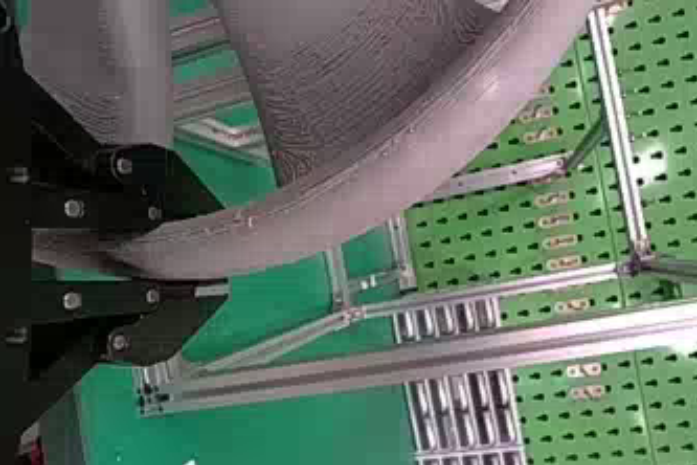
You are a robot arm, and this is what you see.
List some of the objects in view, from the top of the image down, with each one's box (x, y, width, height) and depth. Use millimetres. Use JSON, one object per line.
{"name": "aluminum profile frame", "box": [172, 6, 56, 57], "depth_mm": 292}
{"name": "green perforated metal panel", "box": [406, 50, 209, 241], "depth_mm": 1057}
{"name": "green perforated metal panel", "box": [500, 281, 124, 46], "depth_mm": 1050}

